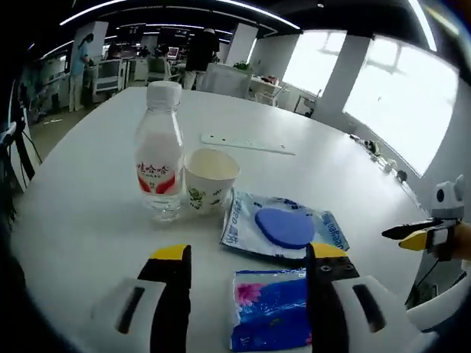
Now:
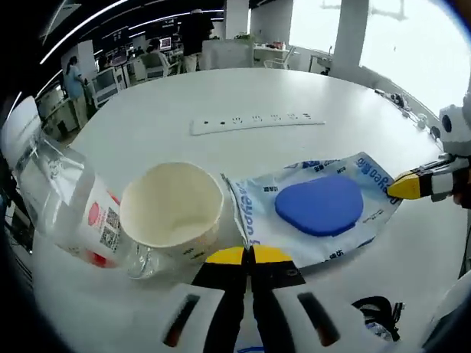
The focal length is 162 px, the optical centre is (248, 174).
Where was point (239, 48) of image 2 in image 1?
[237, 76]
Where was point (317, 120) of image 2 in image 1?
[289, 151]
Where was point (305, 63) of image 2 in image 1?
[292, 102]
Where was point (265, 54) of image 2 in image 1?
[258, 87]
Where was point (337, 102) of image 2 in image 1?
[309, 141]
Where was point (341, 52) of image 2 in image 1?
[329, 96]
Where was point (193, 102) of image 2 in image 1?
[199, 119]
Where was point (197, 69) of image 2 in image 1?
[193, 86]
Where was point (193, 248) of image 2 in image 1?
[219, 190]
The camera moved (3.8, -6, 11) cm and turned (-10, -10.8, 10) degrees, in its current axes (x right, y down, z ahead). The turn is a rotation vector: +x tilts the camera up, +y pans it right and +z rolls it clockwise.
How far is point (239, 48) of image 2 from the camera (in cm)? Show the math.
Same point in image 1: (237, 76)
Lens distortion: too large to triangulate
Depth by eye: about 108.7 cm
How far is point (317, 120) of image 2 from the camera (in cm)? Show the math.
Same point in image 1: (289, 151)
Lens distortion: too large to triangulate
Depth by eye: about 34.2 cm
